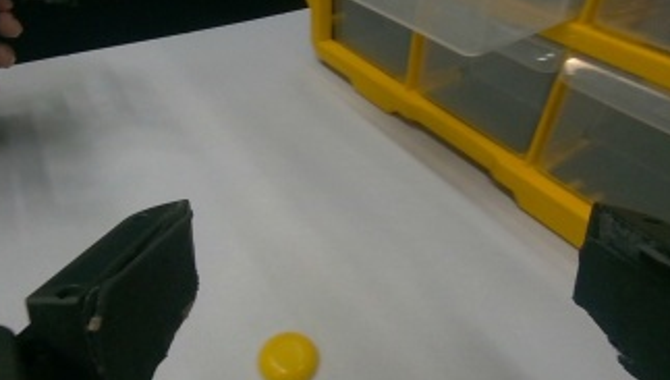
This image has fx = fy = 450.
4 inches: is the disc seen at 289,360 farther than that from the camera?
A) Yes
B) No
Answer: A
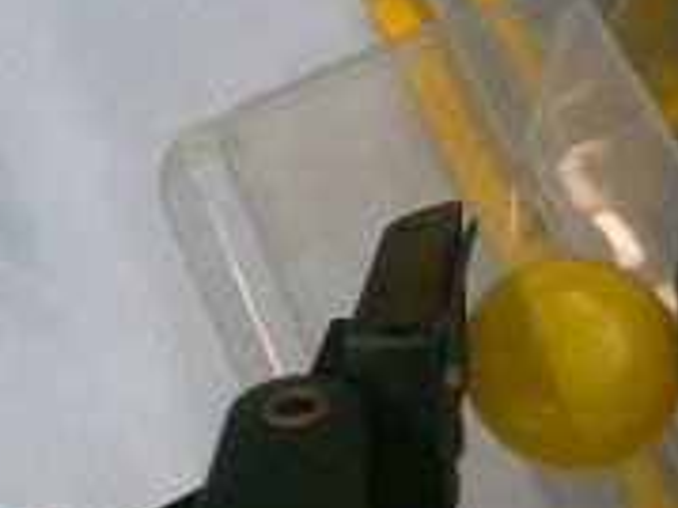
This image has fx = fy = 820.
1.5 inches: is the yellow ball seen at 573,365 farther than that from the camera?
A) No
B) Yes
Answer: B
